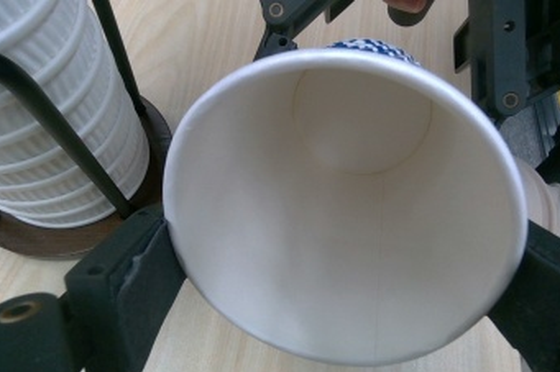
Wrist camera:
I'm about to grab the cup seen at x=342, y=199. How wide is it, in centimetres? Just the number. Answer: 7.4
